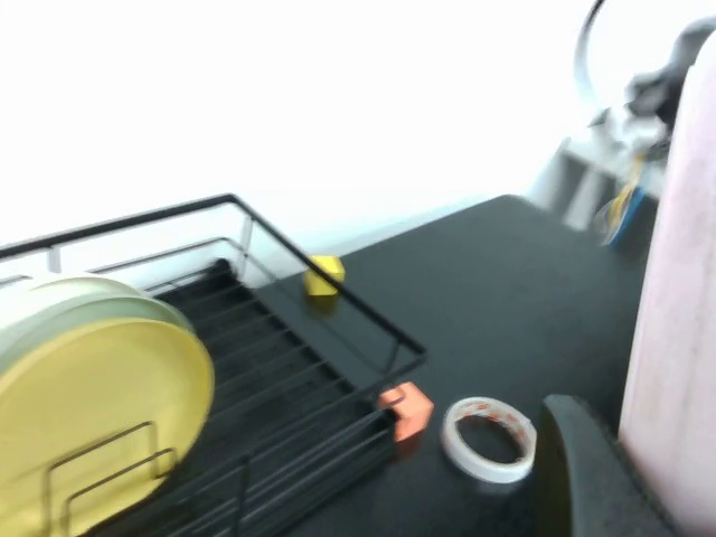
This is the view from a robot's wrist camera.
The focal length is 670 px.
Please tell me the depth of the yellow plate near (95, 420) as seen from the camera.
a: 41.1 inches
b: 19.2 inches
b
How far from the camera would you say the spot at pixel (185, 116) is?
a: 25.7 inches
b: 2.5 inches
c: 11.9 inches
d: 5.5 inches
a
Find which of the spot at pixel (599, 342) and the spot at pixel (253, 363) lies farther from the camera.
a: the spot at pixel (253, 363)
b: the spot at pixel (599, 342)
b
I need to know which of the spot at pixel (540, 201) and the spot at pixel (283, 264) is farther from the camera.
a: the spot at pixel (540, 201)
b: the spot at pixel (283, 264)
a
